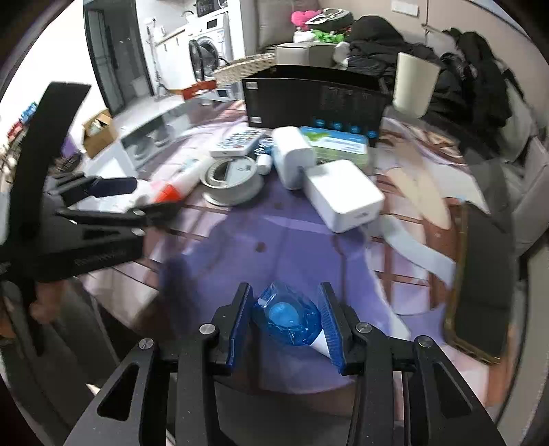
Question: distance the surface at x=307, y=346 and the spot at x=336, y=146
Answer in inches. Use a full sentence.
Answer: The real-world distance between the surface at x=307, y=346 and the spot at x=336, y=146 is approximately 7.3 inches.

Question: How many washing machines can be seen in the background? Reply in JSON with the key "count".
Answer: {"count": 1}

Question: Estimate depth: the spot at x=336, y=146. Answer in inches. Use a full sentence.
Answer: The camera's distance to the spot at x=336, y=146 comes out to 7.9 inches.

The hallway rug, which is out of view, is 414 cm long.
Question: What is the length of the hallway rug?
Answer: The hallway rug is 414 cm long.

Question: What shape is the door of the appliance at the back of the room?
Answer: The appliance's door is round.

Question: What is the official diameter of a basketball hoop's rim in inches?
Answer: A basketball hoop's rim is 18 inches in diameter.

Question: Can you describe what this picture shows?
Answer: A black gripper reaches towards a shiny blue object on a cluttered table, with household items around it and a room in the background.

